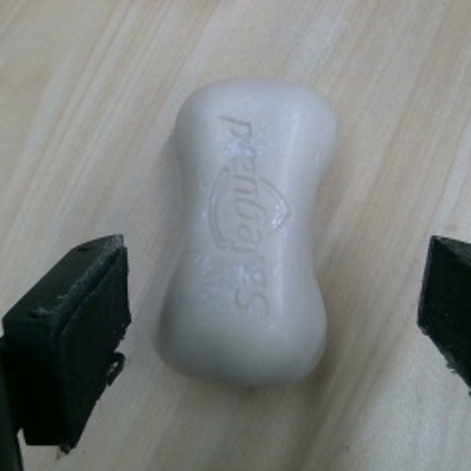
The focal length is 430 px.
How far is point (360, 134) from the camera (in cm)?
15.0
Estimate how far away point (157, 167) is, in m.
0.154
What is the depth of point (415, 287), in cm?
13.8
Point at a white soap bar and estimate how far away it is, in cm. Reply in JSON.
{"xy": [242, 328], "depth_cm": 11.1}
